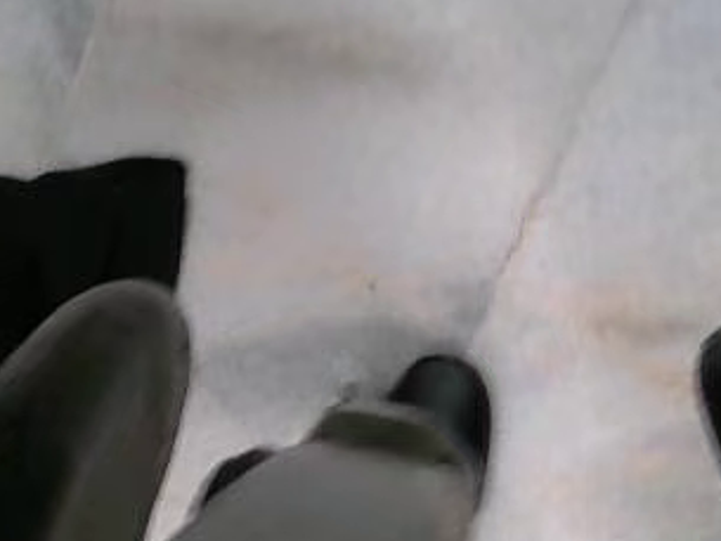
In camera coordinates, the surface at x=677, y=147 has a depth of 61.3 cm.
The surface at x=561, y=447 appears at a camera distance of 62.1 cm.
The surface at x=157, y=81 lies at roughly 64.7 cm from the camera.
Measured in 3D, the distance from the surface at x=561, y=447 to the surface at x=284, y=334 is 19.7 cm.
Looking at the surface at x=284, y=334 and the surface at x=715, y=419, what sits nearer the lens is the surface at x=715, y=419.
The distance from the camera to the surface at x=46, y=152 is 65.5 cm.
As far as I can tell, the surface at x=91, y=173 is 65.0 cm from the camera.
